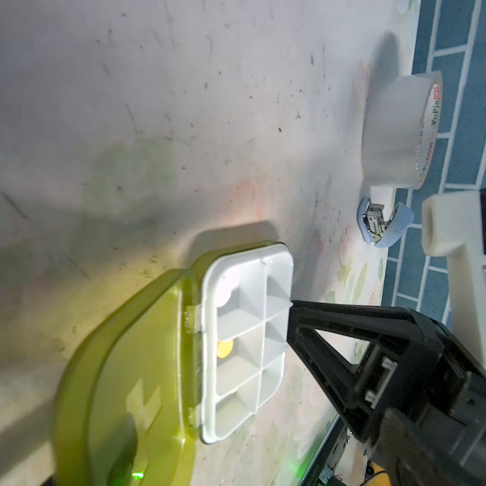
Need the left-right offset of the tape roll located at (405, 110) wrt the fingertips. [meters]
Right 0.123 meters
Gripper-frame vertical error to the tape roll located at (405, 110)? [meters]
Up 0.090 meters
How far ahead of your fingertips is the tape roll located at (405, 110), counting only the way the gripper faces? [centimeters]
Approximately 19.1 centimeters
